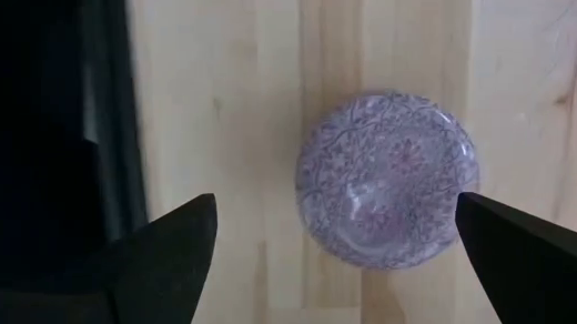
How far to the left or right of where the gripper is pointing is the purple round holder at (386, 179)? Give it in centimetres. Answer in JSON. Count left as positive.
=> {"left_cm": -1.5}
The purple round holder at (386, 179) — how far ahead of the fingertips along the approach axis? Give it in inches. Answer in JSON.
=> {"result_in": 0.7}
